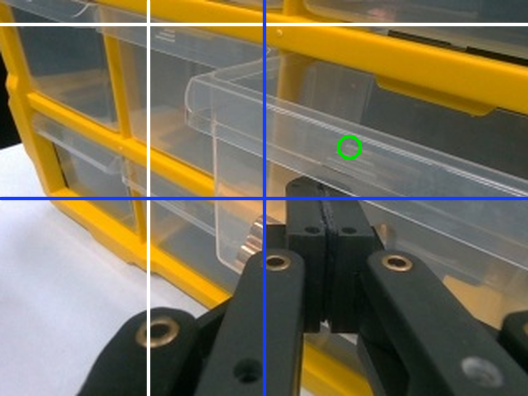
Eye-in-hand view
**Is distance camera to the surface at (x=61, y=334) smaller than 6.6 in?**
Nope.

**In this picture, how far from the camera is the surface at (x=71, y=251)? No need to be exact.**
About 13 in.

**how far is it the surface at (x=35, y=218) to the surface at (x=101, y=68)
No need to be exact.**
About 8 in.

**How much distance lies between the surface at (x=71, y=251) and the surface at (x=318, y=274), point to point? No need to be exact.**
About 12 in.

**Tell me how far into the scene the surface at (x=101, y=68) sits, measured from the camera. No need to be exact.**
About 9 in.

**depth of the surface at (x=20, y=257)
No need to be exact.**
About 12 in.

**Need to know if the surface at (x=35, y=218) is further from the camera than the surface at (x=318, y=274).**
Yep.

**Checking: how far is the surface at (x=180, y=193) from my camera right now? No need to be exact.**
About 9 in.

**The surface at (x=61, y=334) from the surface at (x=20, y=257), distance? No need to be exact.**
About 4 in.

